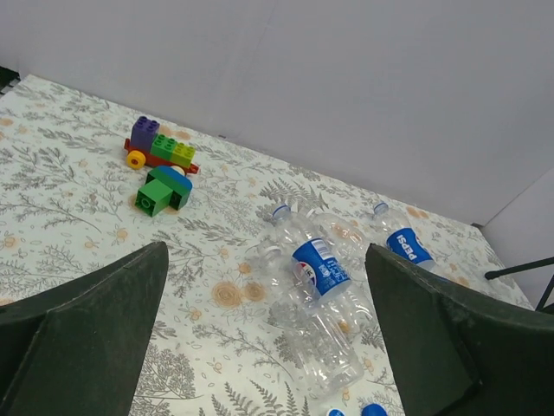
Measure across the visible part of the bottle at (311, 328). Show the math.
Actual size ~ 22.6 cm
Endpoints: (269, 243), (341, 388)
Size in the image = sqrt((341 - 269)**2 + (388 - 243)**2) = 162 px
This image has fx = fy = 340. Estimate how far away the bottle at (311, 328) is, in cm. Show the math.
Depth = focal length * actual size / size in the image = 340 * 22.6 / 162 = 47.4 cm
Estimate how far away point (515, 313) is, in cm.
7.6
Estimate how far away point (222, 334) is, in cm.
40.0
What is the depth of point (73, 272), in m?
0.376
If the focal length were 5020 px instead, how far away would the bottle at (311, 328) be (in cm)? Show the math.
Depth = focal length * actual size / size in the image = 5020 * 22.6 / 162 = 700.3 cm
